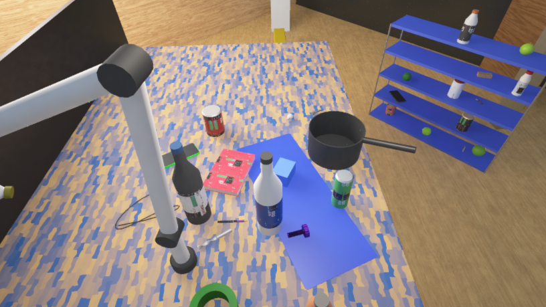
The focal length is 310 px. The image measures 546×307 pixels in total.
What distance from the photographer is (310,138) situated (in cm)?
107.0

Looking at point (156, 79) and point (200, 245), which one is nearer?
point (200, 245)

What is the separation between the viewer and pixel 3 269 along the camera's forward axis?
86.3cm

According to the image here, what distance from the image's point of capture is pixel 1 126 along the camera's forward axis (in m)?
0.47

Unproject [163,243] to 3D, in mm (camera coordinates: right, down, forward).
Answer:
(-259, 214, 733)

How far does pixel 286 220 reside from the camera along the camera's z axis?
0.95 metres

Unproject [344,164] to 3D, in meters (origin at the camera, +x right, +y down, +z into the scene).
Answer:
(0.253, 0.037, 1.073)

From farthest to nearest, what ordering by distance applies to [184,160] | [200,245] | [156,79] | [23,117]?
1. [156,79]
2. [200,245]
3. [184,160]
4. [23,117]

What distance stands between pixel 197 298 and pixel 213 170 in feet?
1.46

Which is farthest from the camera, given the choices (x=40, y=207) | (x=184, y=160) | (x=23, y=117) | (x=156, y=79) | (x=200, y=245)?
(x=156, y=79)

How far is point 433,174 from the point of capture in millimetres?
1991

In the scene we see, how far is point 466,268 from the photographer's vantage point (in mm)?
1543

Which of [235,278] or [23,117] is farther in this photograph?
[235,278]

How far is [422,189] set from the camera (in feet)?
6.25

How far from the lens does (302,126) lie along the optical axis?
1270 mm

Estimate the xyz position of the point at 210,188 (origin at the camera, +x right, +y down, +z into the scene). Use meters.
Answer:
(-0.210, 0.116, 1.032)

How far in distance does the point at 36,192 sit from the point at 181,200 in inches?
22.61

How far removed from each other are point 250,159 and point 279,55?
836 millimetres

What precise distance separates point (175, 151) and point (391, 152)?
175.2 cm

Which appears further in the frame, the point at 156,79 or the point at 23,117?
the point at 156,79

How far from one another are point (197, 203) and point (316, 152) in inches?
17.45

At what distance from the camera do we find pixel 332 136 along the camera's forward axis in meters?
1.22

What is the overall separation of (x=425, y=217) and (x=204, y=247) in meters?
1.39
